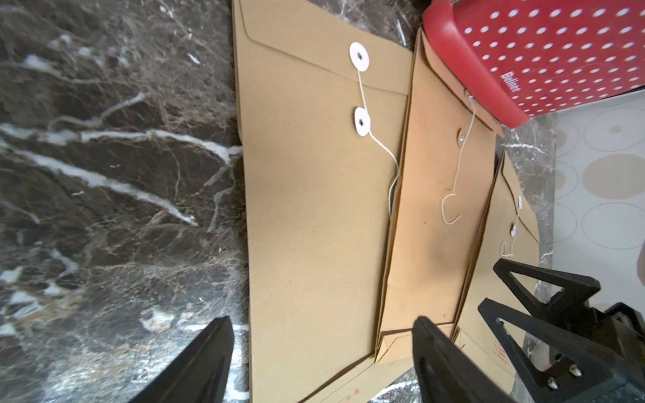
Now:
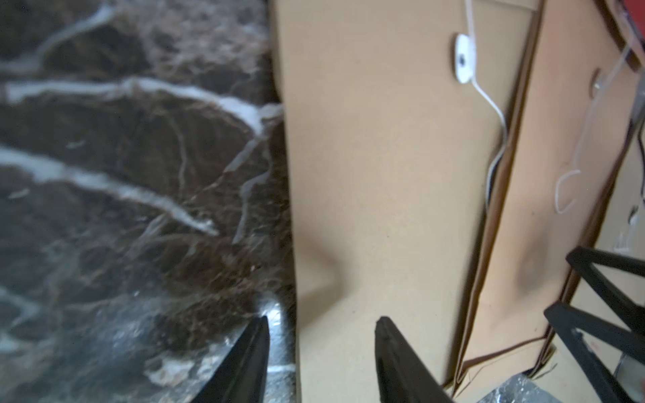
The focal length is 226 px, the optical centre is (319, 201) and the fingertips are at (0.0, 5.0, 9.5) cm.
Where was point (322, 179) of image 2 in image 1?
[268, 192]
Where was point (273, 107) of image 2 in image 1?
[237, 148]
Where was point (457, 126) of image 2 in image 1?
[361, 161]
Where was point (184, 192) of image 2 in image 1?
[177, 197]
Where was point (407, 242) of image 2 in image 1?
[330, 236]
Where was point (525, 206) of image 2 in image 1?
[418, 217]
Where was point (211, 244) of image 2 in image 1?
[193, 231]
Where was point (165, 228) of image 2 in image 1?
[163, 219]
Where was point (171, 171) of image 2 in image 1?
[170, 184]
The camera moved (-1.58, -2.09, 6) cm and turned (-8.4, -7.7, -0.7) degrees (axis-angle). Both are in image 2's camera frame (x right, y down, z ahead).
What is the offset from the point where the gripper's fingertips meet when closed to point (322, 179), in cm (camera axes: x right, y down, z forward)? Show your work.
In image 1: (268, 192)
Lens distortion: small
Corrected for the turn = (268, 192) rotated by (8.4, 7.7, 0.7) degrees = (299, 158)
Parallax in x = 299 - 322 = -23 px
Pixels from centre = 299 - 319 = -20 px
Depth = (focal length · move right - pixels from centre · move ahead) / parallax = (226 · (-1.58) - (-20) · 6) / (-23) = (-357.08 - (-120)) / (-23) = -237.08 / (-23) = 10.3 cm
Right of the camera = (x - centre x) · depth / focal length = (322 - 319) · 10.3 / 226 = 0.1 cm
Down from the camera = (y - centre y) · depth / focal length = (179 - 201) · 10.3 / 226 = -1.0 cm
From the fingertips = (right, down, depth) - fingertips = (0.1, -1.0, 10.3) - (0.0, 5.0, 9.5) = (0.1, -6.0, 0.8) cm
Between the fingers? no
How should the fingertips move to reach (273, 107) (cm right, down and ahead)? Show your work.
In image 1: (237, 148)
Lens distortion: small
Corrected for the turn = (237, 148) rotated by (8.4, 7.7, 0.7) degrees = (268, 114)
Parallax in y = 114 - 107 = 7 px, too small to triangulate
Depth ≈ 9.5 cm
Right of the camera ≈ -1.9 cm
Down from the camera ≈ -3.7 cm
From the fingertips = (right, down, depth) - fingertips = (-1.9, -3.7, 9.5) - (0.0, 5.0, 9.5) = (-1.9, -8.7, 0.0) cm
Between the fingers? no
